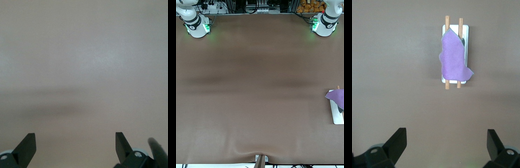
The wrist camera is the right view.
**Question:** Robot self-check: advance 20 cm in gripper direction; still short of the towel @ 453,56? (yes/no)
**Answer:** Yes

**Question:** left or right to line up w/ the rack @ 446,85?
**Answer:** Left

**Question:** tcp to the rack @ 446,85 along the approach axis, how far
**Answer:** 31.7 cm

